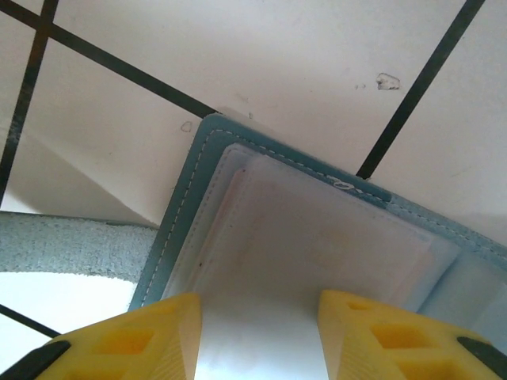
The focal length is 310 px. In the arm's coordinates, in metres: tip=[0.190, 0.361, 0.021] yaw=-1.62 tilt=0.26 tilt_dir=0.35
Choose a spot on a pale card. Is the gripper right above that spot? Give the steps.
Pale card: at (317, 238)
Where the gripper would land: (261, 301)
Gap right in the image ≈ 0.016 m
Gap up in the image ≈ 0.021 m
Image right, in the arm's axes = (cos(yaw), sin(yaw)) = (cos(-1.62), sin(-1.62)) = (-0.049, -0.999)
Image up, in the arm's axes = (-sin(yaw), cos(yaw)) = (0.999, -0.049)
Move = gap right × image right + gap up × image up = 0.016 × (-0.049, -0.999) + 0.021 × (0.999, -0.049) = (0.020, -0.017) m
Target = tip + move = (0.190, 0.361) + (0.020, -0.017) = (0.210, 0.344) m
Distance to move = √(0.020² + (-0.017)²) = 0.026 m
Lined up (within 0.02 m)? 0.026 ≥ 0.02, so no
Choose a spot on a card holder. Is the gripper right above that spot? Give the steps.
Card holder: at (187, 198)
Where the gripper would land: (261, 301)
Gap right in the image ≈ -0.023 m
Gap up in the image ≈ 0.032 m
Image right, in the arm's axes = (cos(yaw), sin(yaw)) = (cos(-1.62), sin(-1.62)) = (-0.049, -0.999)
Image up, in the arm's axes = (-sin(yaw), cos(yaw)) = (0.999, -0.049)
Move = gap right × image right + gap up × image up = -0.023 × (-0.049, -0.999) + 0.032 × (0.999, -0.049) = (0.033, 0.021) m
Target = tip + move = (0.190, 0.361) + (0.033, 0.021) = (0.223, 0.382) m
Distance to move = √(0.033² + 0.021²) = 0.039 m
Lined up (within 0.02 m)? 0.039 ≥ 0.02, so no
